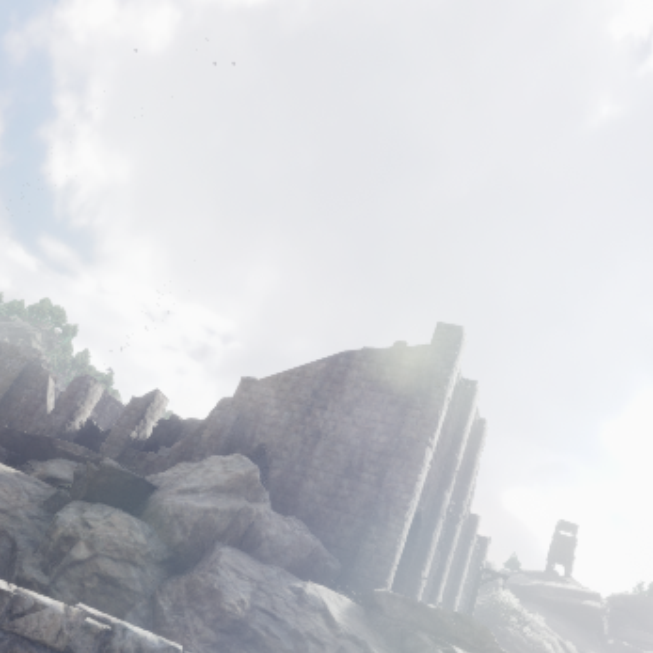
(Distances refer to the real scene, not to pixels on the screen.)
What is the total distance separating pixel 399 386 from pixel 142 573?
14.1 metres

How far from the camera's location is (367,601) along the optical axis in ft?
65.1

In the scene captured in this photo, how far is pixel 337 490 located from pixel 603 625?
61.7 m

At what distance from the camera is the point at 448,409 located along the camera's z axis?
29150 millimetres

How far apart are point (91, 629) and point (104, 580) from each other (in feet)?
39.7

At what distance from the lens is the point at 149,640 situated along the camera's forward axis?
6.30 meters

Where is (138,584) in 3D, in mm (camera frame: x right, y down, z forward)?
(-5339, 7454, 17286)

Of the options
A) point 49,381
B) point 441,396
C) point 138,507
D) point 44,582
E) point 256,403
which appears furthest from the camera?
point 49,381

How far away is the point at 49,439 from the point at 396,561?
16.8 meters

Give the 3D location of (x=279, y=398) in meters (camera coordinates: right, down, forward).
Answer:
(-2.27, 3.70, 29.62)

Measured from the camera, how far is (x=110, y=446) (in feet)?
101

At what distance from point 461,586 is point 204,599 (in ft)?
78.8

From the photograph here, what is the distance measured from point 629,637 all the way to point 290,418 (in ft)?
228

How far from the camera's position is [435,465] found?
28498mm

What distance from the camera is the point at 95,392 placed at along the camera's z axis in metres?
34.3

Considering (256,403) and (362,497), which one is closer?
(362,497)

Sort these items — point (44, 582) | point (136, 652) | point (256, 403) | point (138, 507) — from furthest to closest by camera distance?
1. point (256, 403)
2. point (138, 507)
3. point (44, 582)
4. point (136, 652)

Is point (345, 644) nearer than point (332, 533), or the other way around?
point (345, 644)

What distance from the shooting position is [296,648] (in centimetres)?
1619

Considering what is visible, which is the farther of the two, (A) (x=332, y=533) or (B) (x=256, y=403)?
(B) (x=256, y=403)

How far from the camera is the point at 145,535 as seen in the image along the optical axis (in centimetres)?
1871

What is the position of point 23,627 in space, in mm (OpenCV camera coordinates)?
(-2891, 2917, 5830)

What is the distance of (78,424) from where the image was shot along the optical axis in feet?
110
